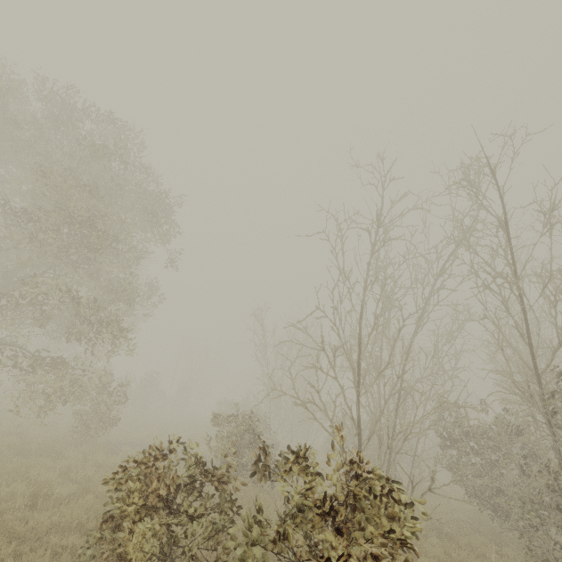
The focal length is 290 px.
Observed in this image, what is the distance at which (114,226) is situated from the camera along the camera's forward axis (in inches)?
421

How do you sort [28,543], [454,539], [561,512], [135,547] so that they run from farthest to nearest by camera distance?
[454,539] → [561,512] → [28,543] → [135,547]

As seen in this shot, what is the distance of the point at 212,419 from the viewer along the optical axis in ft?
34.7

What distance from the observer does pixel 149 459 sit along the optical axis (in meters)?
4.20

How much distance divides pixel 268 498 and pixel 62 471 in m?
6.36

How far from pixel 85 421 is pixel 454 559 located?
13.5 meters

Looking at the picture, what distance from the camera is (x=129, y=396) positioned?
2828 centimetres

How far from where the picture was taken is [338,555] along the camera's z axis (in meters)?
3.08

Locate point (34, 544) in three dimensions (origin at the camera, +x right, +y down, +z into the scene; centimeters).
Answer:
(-440, 471, 508)

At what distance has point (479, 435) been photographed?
35.7ft

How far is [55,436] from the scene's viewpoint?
12.0 metres

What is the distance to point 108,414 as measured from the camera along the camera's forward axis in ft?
42.3

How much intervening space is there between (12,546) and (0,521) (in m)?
0.70

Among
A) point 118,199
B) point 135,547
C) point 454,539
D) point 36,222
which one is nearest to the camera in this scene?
point 135,547

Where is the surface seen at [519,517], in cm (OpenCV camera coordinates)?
(534, 528, 638)

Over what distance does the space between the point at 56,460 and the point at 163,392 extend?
82.6 feet

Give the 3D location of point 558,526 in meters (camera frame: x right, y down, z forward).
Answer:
(6.46, 5.72, 6.64)

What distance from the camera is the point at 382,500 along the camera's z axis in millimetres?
3162

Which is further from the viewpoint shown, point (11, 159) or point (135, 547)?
point (11, 159)

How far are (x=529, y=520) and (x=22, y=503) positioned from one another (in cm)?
1180

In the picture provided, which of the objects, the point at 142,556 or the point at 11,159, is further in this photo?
the point at 11,159

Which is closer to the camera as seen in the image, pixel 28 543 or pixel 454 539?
pixel 28 543

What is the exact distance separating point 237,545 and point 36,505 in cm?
622
